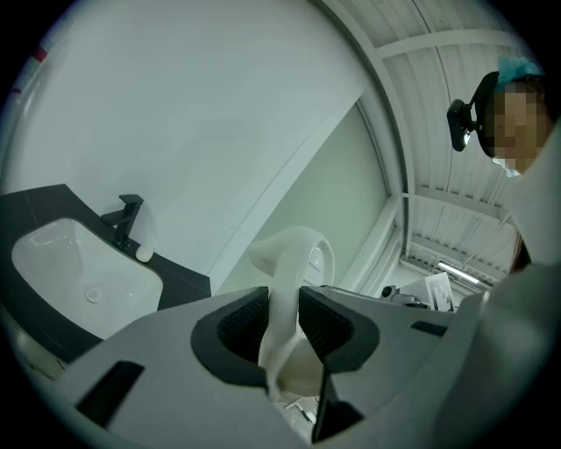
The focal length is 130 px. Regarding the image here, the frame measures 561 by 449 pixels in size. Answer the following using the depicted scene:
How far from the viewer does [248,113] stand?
443 millimetres

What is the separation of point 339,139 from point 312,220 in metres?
0.711

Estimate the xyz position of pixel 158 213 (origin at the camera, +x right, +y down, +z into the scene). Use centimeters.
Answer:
(-45.7, -3.7, 38.8)

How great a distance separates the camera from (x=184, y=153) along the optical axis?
0.382m

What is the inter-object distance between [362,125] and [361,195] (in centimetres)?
75.0

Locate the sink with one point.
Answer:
(66, 273)

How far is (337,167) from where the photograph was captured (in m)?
1.000

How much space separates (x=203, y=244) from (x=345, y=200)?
3.940 feet

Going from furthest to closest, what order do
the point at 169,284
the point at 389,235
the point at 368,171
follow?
the point at 389,235
the point at 368,171
the point at 169,284

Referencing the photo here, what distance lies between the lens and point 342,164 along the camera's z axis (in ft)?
3.351

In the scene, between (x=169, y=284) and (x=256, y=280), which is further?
(x=256, y=280)

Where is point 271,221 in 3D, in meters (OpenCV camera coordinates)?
(-0.061, -0.014, 0.826)

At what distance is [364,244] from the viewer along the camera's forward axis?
1.729 metres

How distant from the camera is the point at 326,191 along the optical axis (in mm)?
1008

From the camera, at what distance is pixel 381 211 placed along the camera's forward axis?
5.795ft

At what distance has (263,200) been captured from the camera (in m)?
0.590

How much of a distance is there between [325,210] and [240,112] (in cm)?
89.8

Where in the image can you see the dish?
[296,253]

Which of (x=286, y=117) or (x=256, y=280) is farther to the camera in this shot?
(x=256, y=280)
